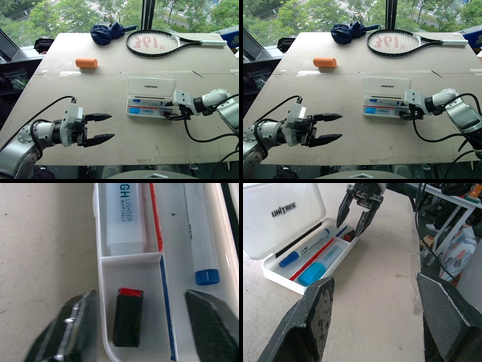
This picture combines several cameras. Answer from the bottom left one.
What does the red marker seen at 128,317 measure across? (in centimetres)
1.4 cm.
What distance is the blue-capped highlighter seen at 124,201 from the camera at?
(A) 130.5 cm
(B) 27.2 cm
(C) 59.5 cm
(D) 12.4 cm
(D) 12.4 cm
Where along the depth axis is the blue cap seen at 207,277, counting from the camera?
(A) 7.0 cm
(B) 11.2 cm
(B) 11.2 cm
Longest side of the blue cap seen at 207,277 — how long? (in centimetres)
1.3 cm.
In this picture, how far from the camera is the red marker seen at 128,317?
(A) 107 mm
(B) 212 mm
(A) 107 mm
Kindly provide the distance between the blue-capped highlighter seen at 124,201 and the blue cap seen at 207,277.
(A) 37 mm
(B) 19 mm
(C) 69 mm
(C) 69 mm
